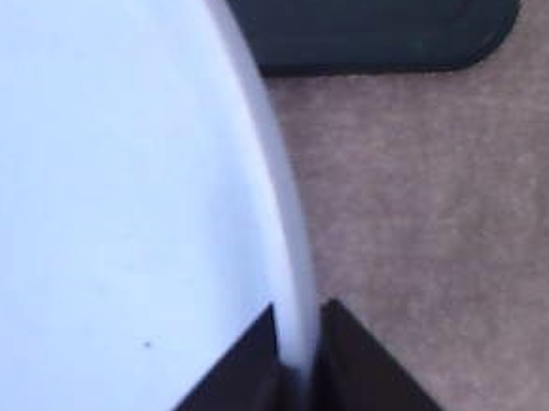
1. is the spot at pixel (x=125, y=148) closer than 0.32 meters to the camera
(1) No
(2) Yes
(2) Yes
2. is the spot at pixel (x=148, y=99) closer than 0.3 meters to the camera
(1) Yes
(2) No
(1) Yes
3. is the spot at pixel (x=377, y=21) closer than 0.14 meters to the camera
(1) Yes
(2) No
(2) No
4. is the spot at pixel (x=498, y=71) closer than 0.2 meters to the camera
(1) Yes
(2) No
(2) No
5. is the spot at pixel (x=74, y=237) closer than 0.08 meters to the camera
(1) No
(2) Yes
(1) No
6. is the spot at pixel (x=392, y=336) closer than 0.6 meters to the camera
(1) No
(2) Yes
(2) Yes
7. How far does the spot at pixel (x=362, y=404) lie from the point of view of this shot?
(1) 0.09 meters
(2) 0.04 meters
(1) 0.09 meters
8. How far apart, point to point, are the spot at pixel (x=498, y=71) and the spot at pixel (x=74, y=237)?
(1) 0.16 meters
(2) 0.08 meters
(1) 0.16 meters
